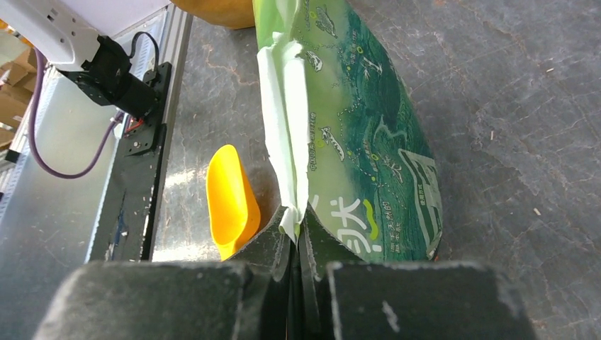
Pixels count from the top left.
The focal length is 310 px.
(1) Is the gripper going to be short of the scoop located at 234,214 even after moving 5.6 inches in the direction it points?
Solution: No
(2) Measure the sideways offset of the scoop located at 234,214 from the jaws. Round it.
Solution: 3 inches left
